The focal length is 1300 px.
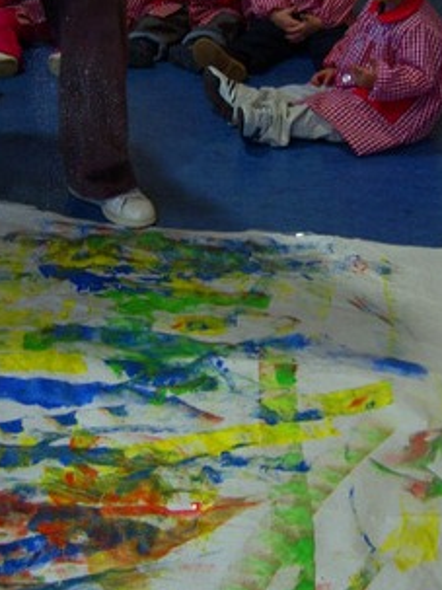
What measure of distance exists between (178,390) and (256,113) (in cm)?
112

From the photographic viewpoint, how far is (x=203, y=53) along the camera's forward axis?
3.34m

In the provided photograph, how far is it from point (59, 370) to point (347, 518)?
539 millimetres

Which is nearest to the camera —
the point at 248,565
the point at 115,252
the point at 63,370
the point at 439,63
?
the point at 248,565

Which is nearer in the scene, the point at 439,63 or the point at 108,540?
the point at 108,540

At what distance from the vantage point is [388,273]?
2.37 m

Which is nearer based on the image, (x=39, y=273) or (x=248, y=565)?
(x=248, y=565)

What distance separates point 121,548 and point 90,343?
499 mm

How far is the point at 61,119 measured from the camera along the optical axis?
2572mm

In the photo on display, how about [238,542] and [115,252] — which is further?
[115,252]

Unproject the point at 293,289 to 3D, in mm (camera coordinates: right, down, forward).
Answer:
(127, -11, 2296)

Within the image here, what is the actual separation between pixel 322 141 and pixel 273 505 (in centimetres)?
144

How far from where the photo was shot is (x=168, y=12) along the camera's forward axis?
11.8 ft

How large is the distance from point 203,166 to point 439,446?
3.81 ft

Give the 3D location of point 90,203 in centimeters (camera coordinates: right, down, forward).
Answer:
(-26, -19, 264)

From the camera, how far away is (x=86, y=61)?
2446 mm

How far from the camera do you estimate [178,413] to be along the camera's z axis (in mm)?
1931

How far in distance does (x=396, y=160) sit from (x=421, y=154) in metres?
0.07

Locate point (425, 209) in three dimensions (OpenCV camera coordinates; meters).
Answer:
(0.42, -0.18, 2.69)

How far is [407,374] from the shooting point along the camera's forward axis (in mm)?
2047

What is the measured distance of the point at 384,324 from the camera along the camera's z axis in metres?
2.19

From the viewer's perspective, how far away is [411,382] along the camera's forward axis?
2.02 metres

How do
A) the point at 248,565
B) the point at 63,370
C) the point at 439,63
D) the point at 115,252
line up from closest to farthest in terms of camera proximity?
the point at 248,565, the point at 63,370, the point at 115,252, the point at 439,63
